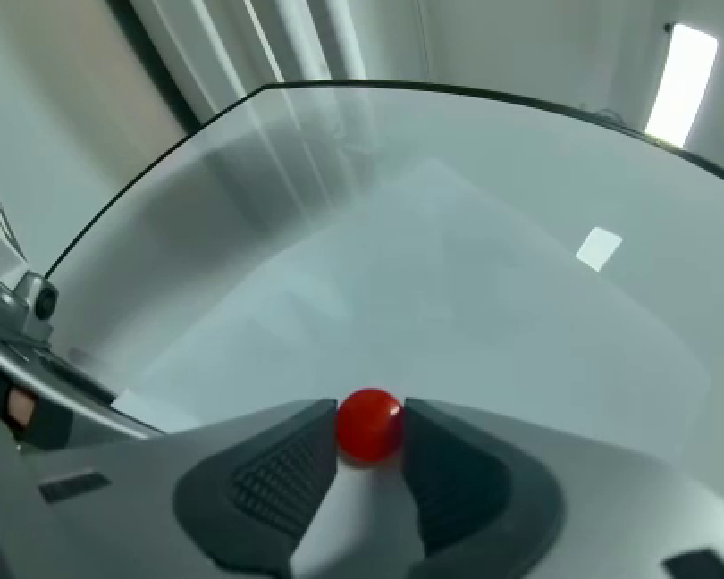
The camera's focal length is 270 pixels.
Compute the norm of the vector from the spot at pixel (530, 220) to the spot at pixel (408, 151). Use m. Leave out the unit.
=> 0.112
Relative to the camera, is the spot at pixel (210, 370) nearer than the spot at pixel (331, 395)? Answer yes or no.
=> no
Report the depth value at the spot at pixel (408, 151). Use m. Leave out the unit.
=> 0.199
For this photo, is the spot at pixel (547, 392) or the spot at pixel (458, 486) closer to the camera?
=> spot at pixel (458, 486)
The spot at pixel (419, 433) is how far from the camera (m)? Leave out the unit.
=> 0.098
